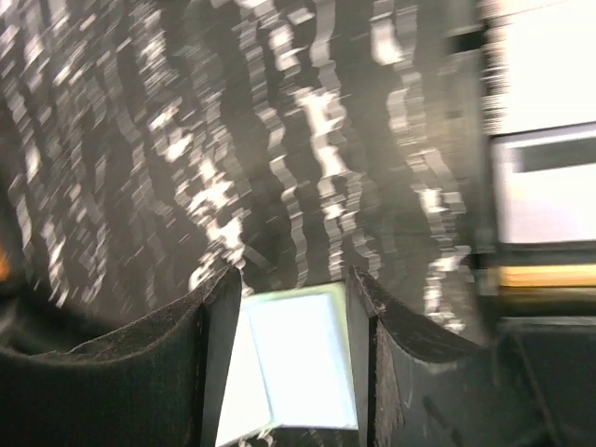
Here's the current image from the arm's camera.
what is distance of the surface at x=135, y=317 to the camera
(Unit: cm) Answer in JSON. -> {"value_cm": 37.7}
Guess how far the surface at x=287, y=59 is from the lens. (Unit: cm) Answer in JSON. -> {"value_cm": 27.9}
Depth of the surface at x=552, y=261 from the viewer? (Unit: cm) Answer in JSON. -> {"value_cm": 21.9}
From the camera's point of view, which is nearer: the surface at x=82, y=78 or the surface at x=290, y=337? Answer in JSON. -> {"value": "surface at x=290, y=337"}
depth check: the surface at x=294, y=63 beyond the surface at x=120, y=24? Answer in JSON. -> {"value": false}
